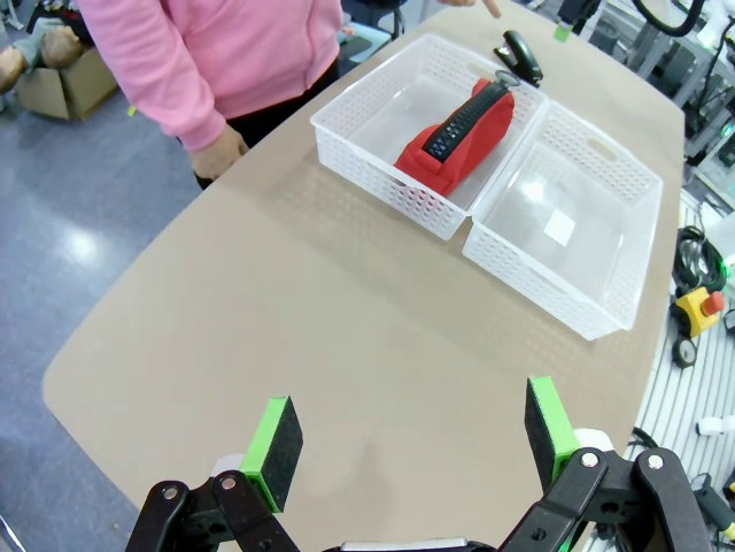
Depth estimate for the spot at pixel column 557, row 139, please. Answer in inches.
22.4
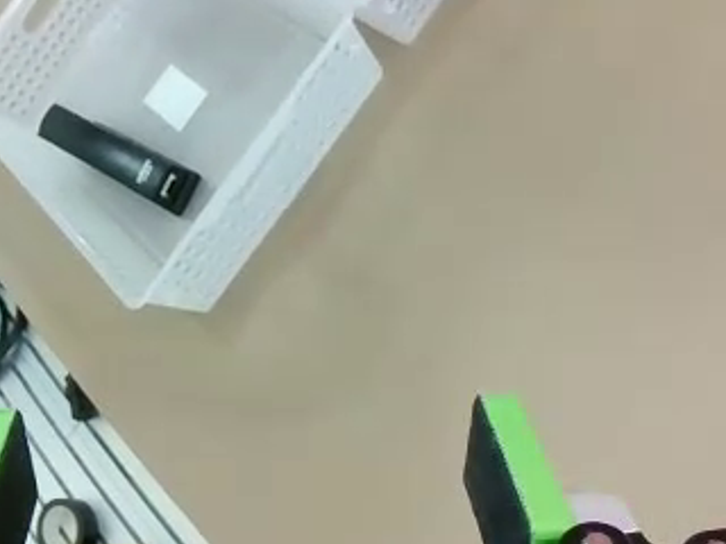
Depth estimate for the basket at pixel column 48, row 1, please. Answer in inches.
23.5
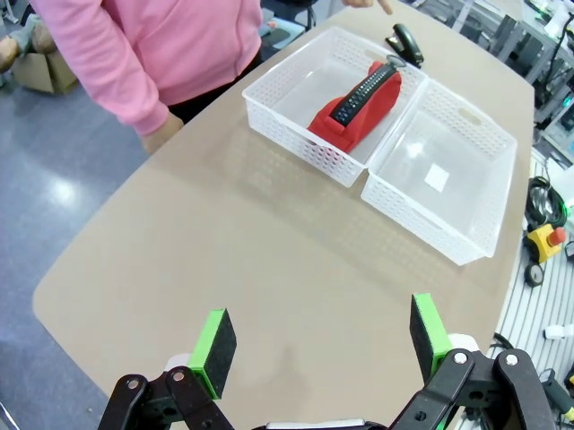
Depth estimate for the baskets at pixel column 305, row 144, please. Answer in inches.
18.2
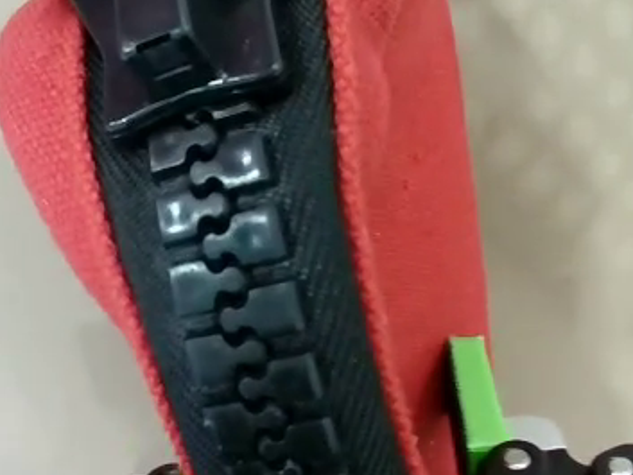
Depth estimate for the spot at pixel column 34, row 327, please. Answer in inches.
7.3
